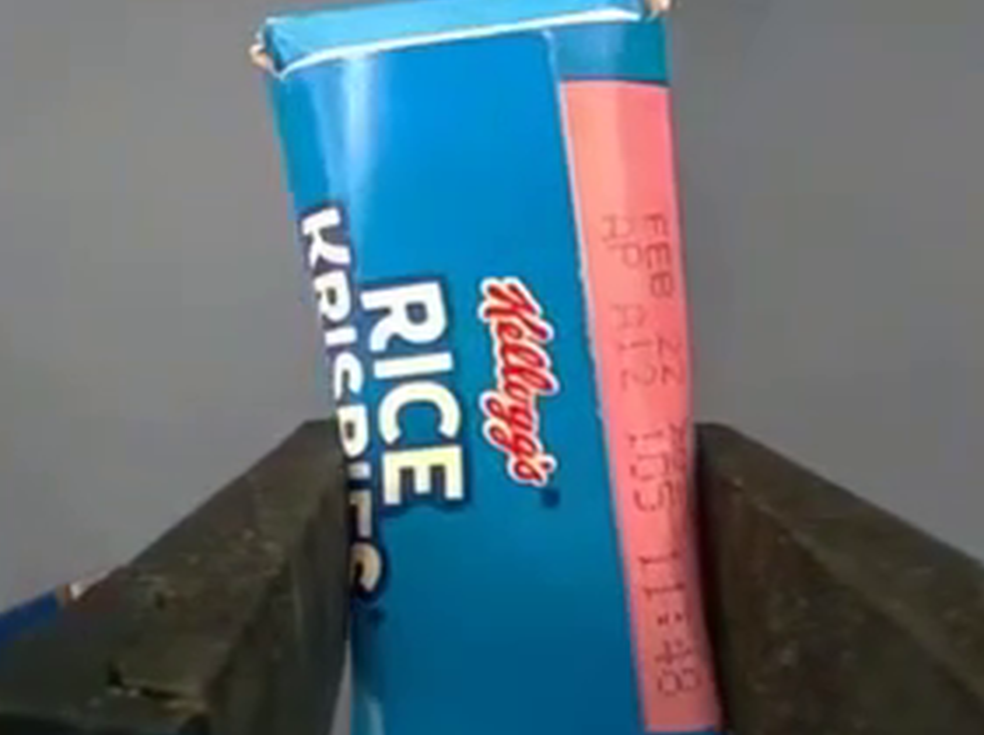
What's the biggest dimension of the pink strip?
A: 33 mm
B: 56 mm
B

